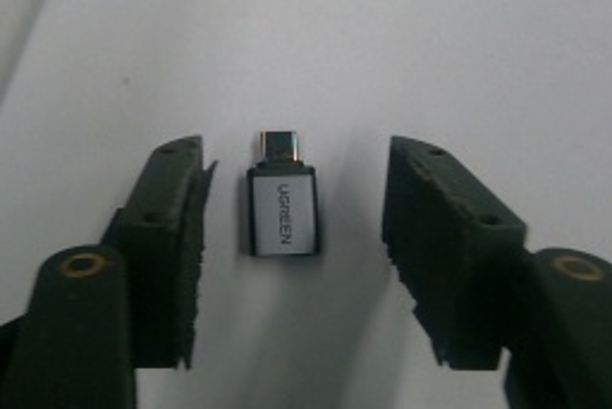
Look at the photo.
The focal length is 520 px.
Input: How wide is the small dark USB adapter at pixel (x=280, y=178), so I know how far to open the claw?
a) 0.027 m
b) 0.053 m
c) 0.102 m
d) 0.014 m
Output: d
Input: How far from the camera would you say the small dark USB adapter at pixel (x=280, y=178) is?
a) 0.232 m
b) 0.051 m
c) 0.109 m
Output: c
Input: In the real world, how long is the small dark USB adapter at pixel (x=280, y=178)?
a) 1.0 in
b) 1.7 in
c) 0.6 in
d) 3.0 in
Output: a
